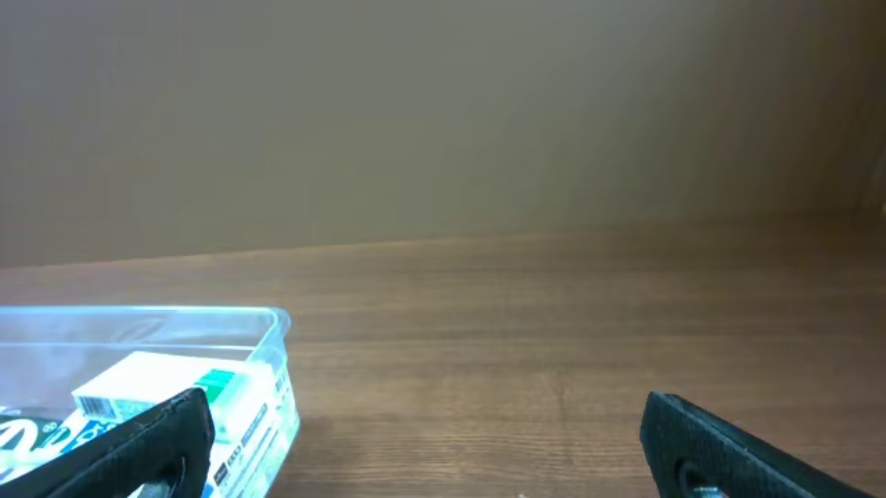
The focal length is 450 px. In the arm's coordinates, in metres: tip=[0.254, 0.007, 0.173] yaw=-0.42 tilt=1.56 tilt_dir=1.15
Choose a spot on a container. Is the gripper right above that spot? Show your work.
Container: at (62, 340)
Spot straight below the gripper: below the image
Offset right in the image ≈ -0.300 m
Offset up in the image ≈ 0.202 m
Image right, in the arm's axes = (cos(yaw), sin(yaw)) = (cos(-0.42), sin(-0.42)) = (0.913, -0.408)
Image up, in the arm's axes = (-sin(yaw), cos(yaw)) = (0.408, 0.913)
Move = offset right * image right + offset up * image up = -0.300 * (0.913, -0.408) + 0.202 * (0.408, 0.913) = (-0.191, 0.307) m
Target = tip + move = (0.254, 0.007) + (-0.191, 0.307) = (0.063, 0.314) m
Distance to move = sqrt((-0.191)^2 + 0.307^2) = 0.362 m
Lined up (within 0.02 m)? 0.362 >= 0.02, so no
